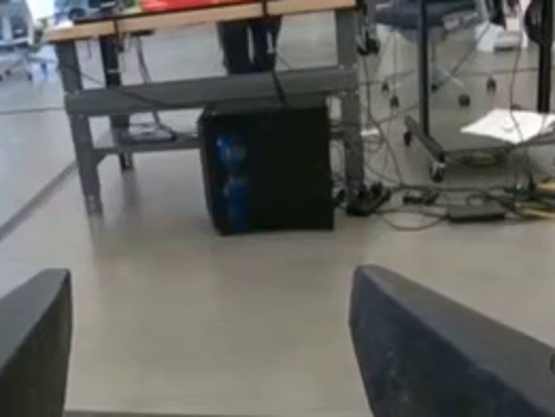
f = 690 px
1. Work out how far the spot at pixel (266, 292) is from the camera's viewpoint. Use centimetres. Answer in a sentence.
The range from the camera to the spot at pixel (266, 292) is 200.9 centimetres.
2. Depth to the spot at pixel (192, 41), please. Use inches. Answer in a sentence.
The camera is separated from the spot at pixel (192, 41) by 119.2 inches.
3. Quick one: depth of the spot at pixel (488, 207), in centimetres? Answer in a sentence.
Seen from the camera, the spot at pixel (488, 207) lies at a depth of 237.3 centimetres.
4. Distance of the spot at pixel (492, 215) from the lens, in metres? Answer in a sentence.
The distance from the camera to the spot at pixel (492, 215) is 2.311 metres.
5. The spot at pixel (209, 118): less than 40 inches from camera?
No
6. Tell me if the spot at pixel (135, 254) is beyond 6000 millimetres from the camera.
No
